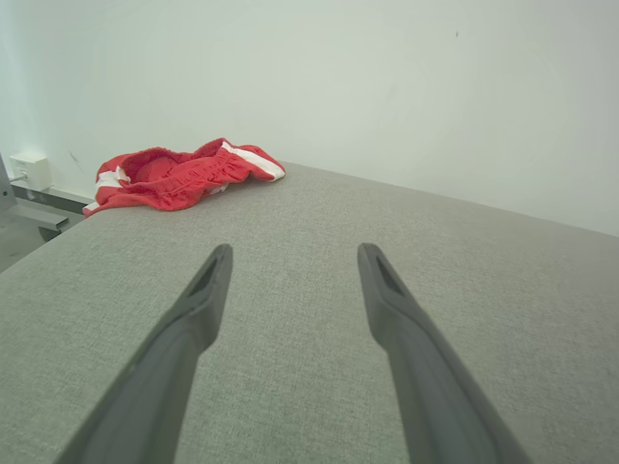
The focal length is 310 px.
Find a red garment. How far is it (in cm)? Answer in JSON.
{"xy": [166, 185], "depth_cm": 34.9}
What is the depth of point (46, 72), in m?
0.74
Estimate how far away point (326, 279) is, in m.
0.28
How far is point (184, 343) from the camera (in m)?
0.07
